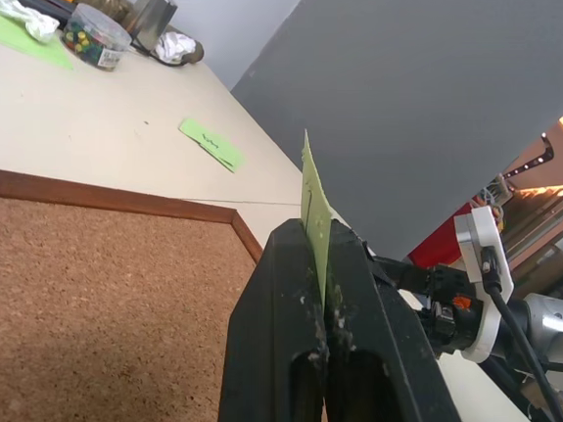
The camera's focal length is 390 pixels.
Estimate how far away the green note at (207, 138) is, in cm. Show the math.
True size ≈ 8.7 cm
Opposite edges: (185, 120), (240, 165)
Size in the image = sqrt((240 - 185)^2 + (165 - 120)^2) = 71 px
Distance = focal length * true size / size in the image = 390 * 8.7 / 71 = 47.8 cm
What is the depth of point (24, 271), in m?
0.166
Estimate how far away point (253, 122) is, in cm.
69.4
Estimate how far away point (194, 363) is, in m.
0.189
